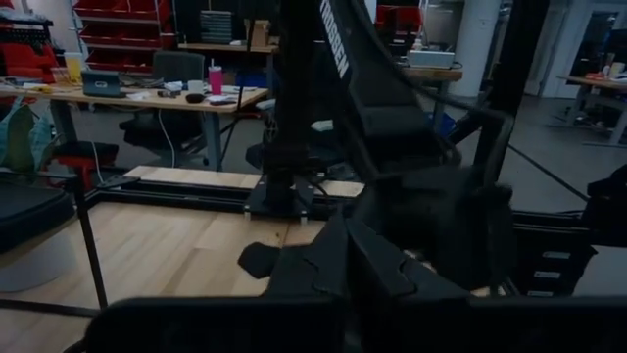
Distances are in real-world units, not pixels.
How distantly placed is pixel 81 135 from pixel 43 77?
32.21 inches

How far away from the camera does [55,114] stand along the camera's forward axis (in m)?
2.333

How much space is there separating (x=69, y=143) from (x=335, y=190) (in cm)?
245.7

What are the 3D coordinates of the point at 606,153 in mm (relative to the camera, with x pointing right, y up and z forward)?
(3270, 296, 3521)

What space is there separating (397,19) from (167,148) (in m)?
2.734

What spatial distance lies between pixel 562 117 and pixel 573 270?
5.081 m

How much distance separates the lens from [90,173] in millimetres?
2183

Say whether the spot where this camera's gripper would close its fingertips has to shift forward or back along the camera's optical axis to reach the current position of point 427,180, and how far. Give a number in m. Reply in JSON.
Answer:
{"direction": "forward", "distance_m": 0.107}

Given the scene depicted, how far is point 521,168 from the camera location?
10.051 ft

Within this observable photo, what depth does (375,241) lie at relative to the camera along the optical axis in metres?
0.084

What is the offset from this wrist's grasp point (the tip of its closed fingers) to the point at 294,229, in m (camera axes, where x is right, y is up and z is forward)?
(-0.048, -0.071, 0.459)

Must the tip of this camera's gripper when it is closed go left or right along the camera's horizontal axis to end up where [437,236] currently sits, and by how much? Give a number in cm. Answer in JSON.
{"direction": "right", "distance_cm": 6.4}

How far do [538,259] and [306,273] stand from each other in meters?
0.668

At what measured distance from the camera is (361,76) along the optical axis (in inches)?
10.81

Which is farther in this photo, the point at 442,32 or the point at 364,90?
the point at 442,32

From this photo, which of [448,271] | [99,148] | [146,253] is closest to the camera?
[448,271]

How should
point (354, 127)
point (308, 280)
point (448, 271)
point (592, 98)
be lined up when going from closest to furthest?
point (308, 280), point (448, 271), point (354, 127), point (592, 98)

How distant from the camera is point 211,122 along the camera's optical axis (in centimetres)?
208.1

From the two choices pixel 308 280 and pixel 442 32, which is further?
pixel 442 32

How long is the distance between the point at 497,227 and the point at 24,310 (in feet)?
1.708

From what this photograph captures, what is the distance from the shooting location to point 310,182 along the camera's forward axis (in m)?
0.676

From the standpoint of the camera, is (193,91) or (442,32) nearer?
(193,91)

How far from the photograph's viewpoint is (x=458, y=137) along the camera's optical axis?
523 mm

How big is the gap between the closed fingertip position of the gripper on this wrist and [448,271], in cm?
11.2

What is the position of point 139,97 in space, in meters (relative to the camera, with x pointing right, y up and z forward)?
(-1.062, 0.496, 1.902)

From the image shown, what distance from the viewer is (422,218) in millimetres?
202

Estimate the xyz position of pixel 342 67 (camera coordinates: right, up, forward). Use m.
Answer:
(0.024, 0.102, 0.288)
